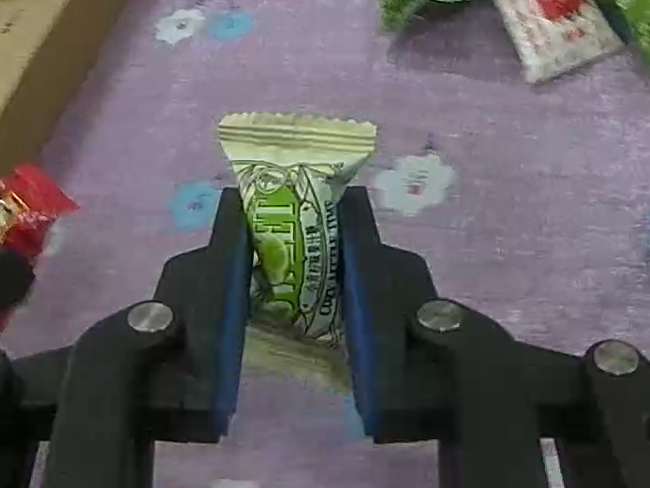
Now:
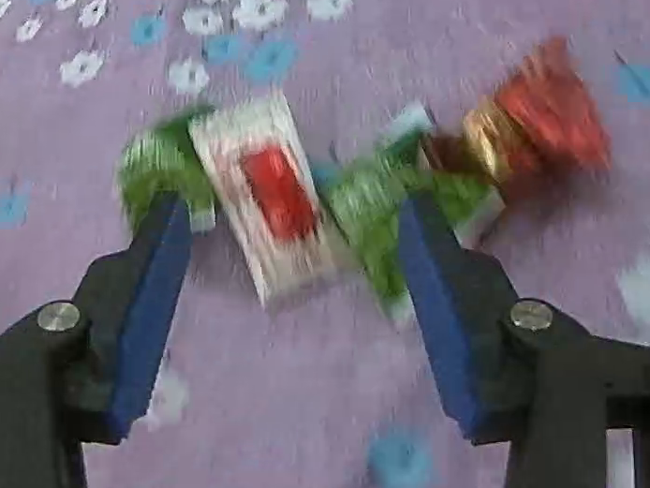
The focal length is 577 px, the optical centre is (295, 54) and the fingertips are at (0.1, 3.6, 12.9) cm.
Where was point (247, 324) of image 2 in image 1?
[512, 103]
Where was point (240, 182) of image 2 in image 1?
out of view
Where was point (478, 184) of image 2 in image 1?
out of view
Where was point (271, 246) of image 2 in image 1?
[539, 17]
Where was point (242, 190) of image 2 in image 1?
out of view
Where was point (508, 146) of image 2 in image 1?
out of view
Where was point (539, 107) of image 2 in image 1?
out of view
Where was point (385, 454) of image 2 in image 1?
out of view
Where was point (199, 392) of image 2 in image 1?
[464, 172]
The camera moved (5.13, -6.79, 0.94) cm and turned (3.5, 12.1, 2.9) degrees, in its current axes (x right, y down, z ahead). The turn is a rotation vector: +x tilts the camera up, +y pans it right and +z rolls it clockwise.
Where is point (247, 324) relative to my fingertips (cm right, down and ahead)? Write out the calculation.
Same point in image 1: (512, 103)
Lens distortion: too large to triangulate
Estimated depth ≈ 18.5 cm
Right of the camera ≈ -1.6 cm
Down from the camera ≈ 9.4 cm
From the fingertips = (right, down, depth) - fingertips = (-1.6, 9.4, 18.5) - (0.1, 3.6, 12.9) = (-1.7, 5.8, 5.6) cm
Between the fingers? no
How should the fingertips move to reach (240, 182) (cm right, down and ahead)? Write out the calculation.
Same point in image 1: out of view, so can't triangulate
Estimated depth ≈ 19.9 cm
Right of the camera = (x - centre x) × depth / focal length = (240 - 295) × 19.9 / 577 = -1.9 cm
Down from the camera = (y - centre y) × depth / focal length = (182 - 54) × 19.9 / 577 = 4.4 cm
From the fingertips = (right, down, depth) - fingertips = (-1.9, 4.4, 19.9) - (0.1, 3.6, 12.9) = (-2.0, 0.8, 7.0) cm
Between the fingers? no
